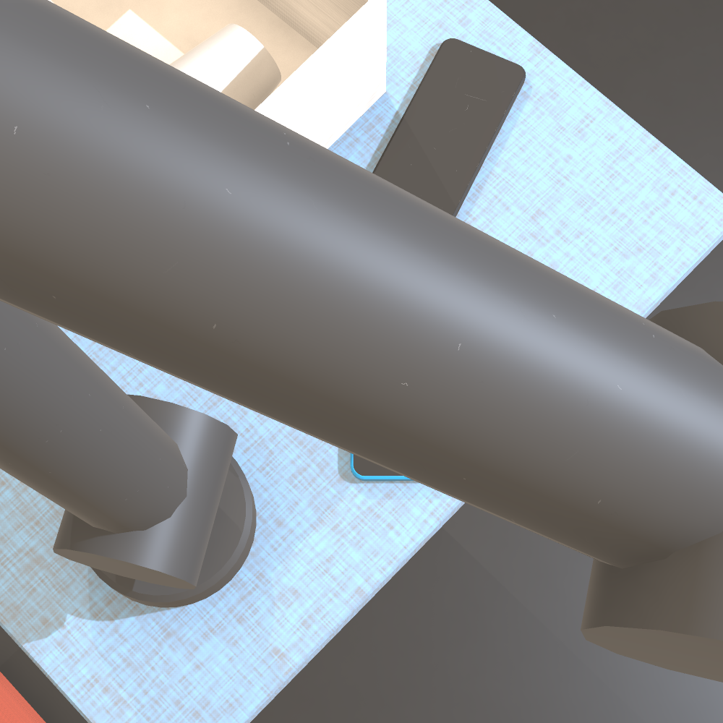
**Estimate depth: the phone at (451,124). (Unit: centimeters) Format: JSON**
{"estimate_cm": 94.2}

**Between the spot at (408,170) and the spot at (452,400), which is at greater depth? Format: JSON**
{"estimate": "spot at (408,170)"}

**What's the spatial distance between the spot at (186,86) and the spot at (211,549), in centimeters? Format: JSON**
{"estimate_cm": 56.4}

**Find the distance between the spot at (463,244) and the camera. (Unit: centimeters) Format: JSON**
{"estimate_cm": 31.5}

**I need the depth offset of the spot at (465,508) relative to the spot at (707,438), please. (Unit: centimeters) Format: JSON**
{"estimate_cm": 148.8}

**I'd like the distance from the camera to the spot at (186,86). (Unit: centimeters) Format: JSON**
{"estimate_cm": 29.2}

**What is the direct line distance between the spot at (463,244) and the phone at (451,124), in centimeters? Format: JSON**
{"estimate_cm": 64.6}

